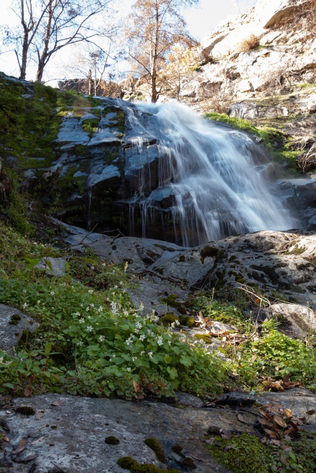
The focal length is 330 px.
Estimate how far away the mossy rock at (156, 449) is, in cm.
175.5
